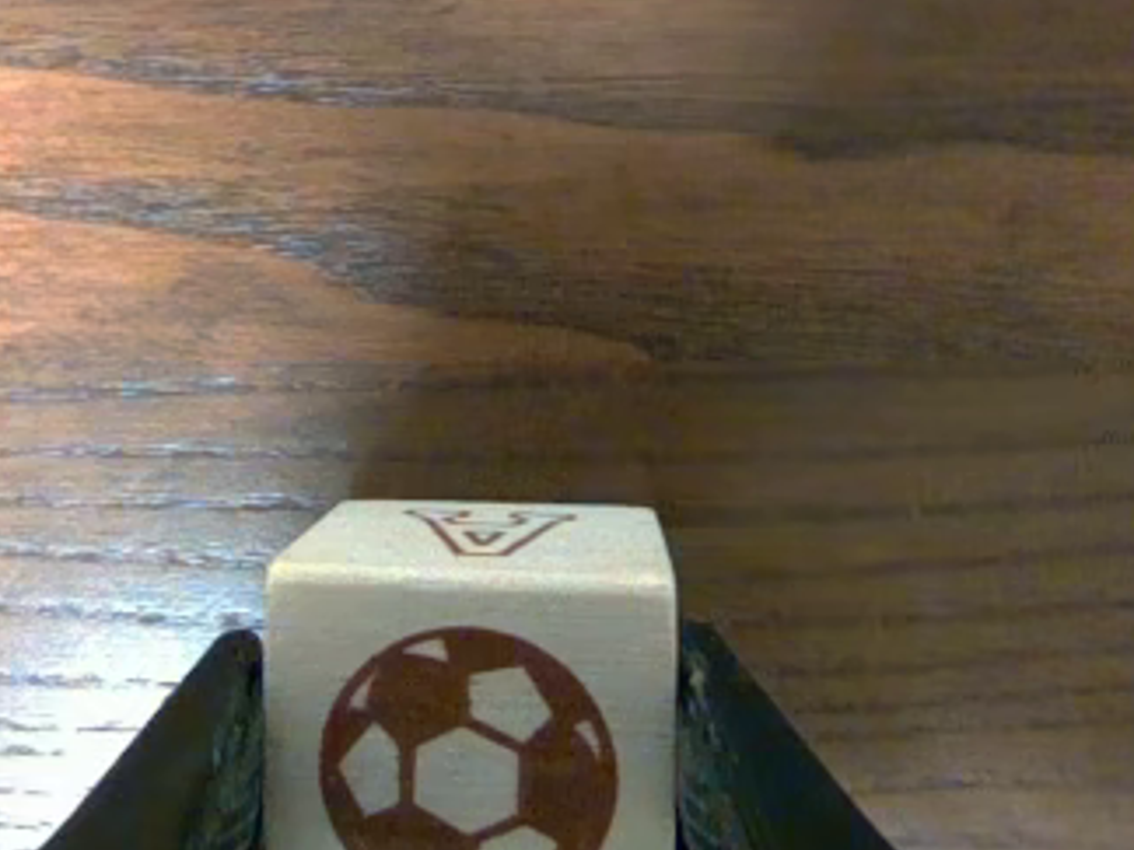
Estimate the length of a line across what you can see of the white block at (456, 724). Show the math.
True size ≈ 2.9 cm
Endpoints: (271, 724), (670, 724)
Size in the image = 670 − 271 = 399 px
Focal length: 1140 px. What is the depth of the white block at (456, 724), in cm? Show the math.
Distance from the camera = focal length × true size ÷ size in the image = 1140 × 2.9 ÷ 399 = 8.3 cm
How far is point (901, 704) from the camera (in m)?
0.108
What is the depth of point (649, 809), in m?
0.081
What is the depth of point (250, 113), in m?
0.116
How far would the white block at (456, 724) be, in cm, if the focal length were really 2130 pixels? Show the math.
Distance from the camera = focal length × true size ÷ size in the image = 2130 × 2.9 ÷ 399 = 15.5 cm
